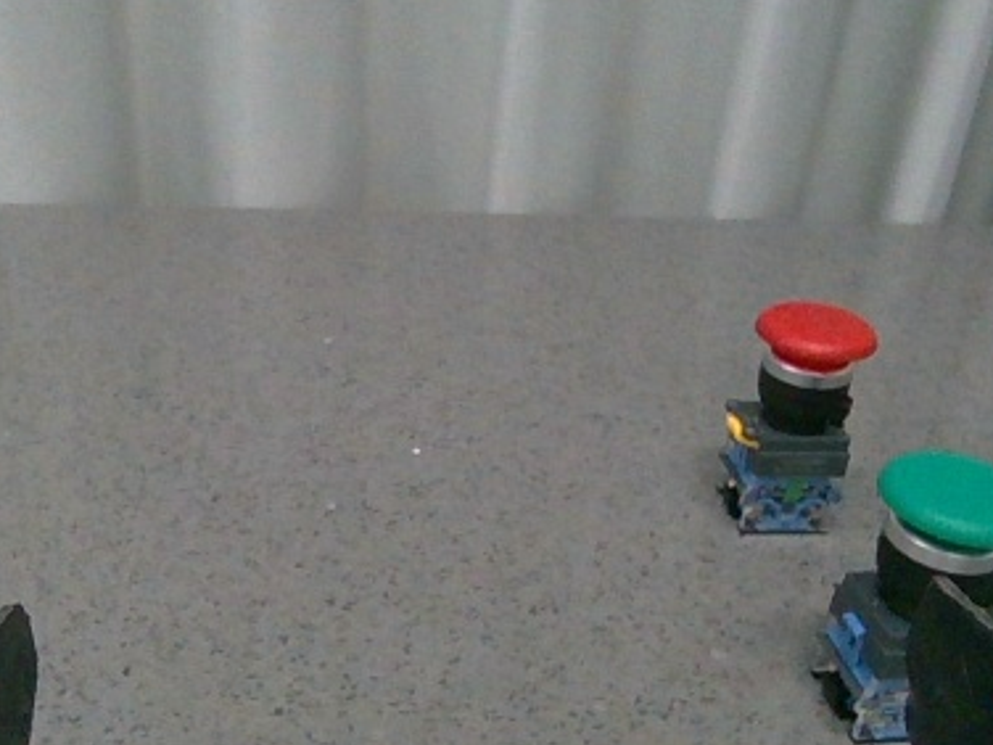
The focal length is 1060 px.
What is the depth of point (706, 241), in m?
0.632
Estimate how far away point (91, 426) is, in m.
0.432
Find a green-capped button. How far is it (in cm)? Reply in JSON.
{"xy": [957, 500], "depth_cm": 26.3}
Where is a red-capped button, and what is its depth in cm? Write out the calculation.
Pixel: (812, 334)
Opposite edges: (761, 336), (875, 336)
Apparent size = 875 - 761 = 114 px
Real size ≈ 3.6 cm
Depth = focal length * real size / apparent size = 1060 * 3.6 / 114 = 33.5 cm
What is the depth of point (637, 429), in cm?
43.3
